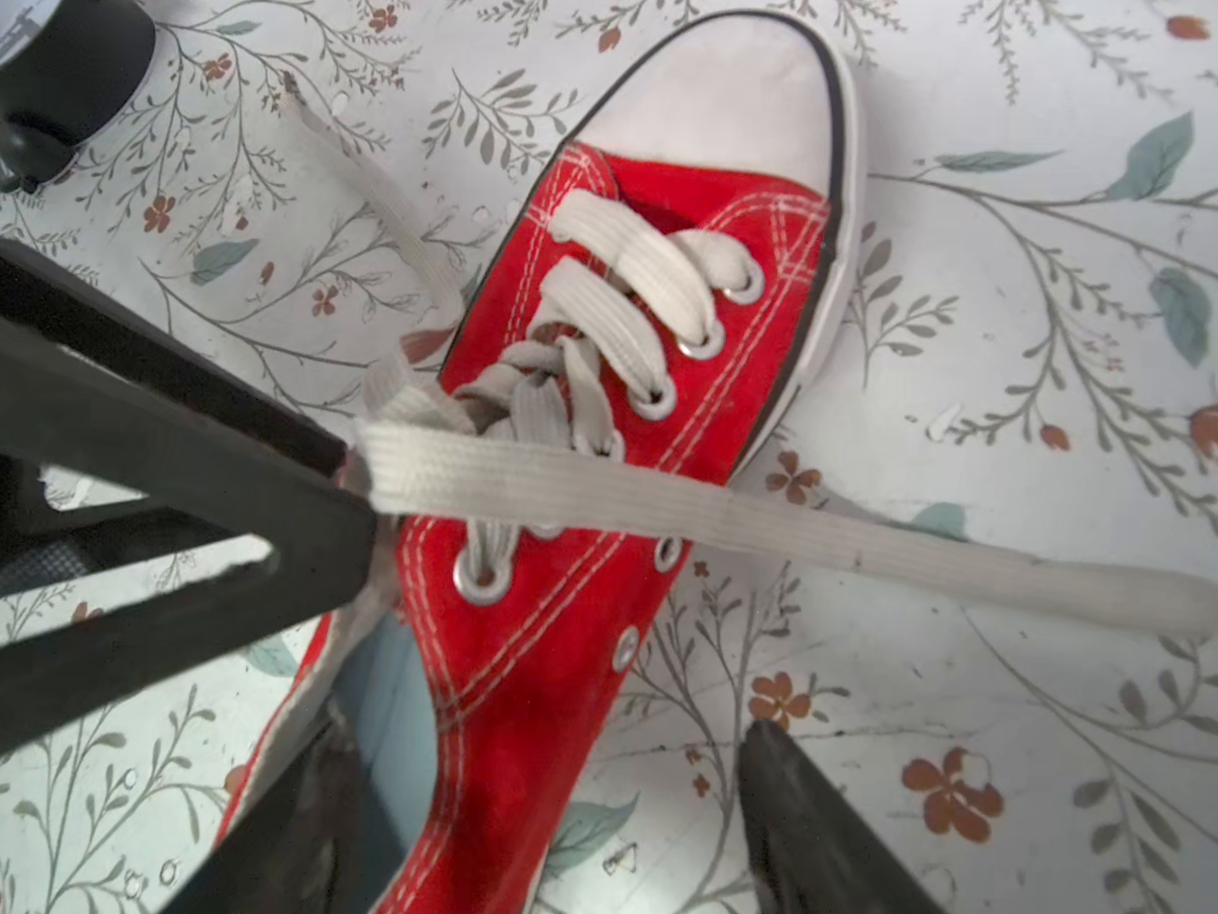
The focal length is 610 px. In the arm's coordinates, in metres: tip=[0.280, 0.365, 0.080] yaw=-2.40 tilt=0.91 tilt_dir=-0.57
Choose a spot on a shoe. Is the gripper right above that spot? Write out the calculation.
Shoe: at (694, 199)
Where the gripper would land: (589, 748)
Offset right in the image ≈ 0.029 m
Offset up in the image ≈ 0.107 m
Image right, in the arm's axes = (cos(yaw), sin(yaw)) = (cos(-2.40), sin(-2.40)) = (-0.737, -0.675)
Image up, in the arm's axes = (-sin(yaw), cos(yaw)) = (0.675, -0.737)
Move = offset right · image right + offset up · image up = 0.029 · (-0.737, -0.675) + 0.107 · (0.675, -0.737) = (0.051, -0.098) m
Goal = tip + move = (0.280, 0.365) + (0.051, -0.098) = (0.331, 0.267) m
Length of the move = √(0.051² + (-0.098)²) = 0.110 m
Lined up (within 0.02 m)? 0.110 ≥ 0.02, so no
